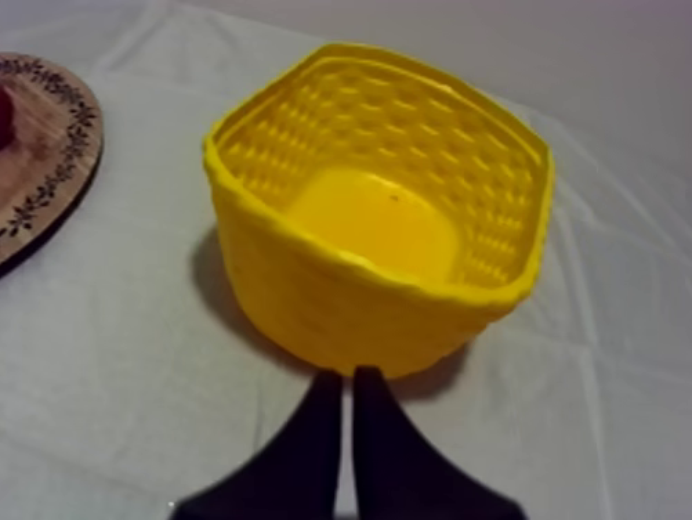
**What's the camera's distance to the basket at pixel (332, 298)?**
about 240 mm

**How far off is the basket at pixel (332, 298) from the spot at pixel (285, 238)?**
about 35 mm

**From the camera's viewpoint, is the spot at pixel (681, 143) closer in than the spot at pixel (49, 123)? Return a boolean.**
false

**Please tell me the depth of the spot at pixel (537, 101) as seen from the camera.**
about 614 mm

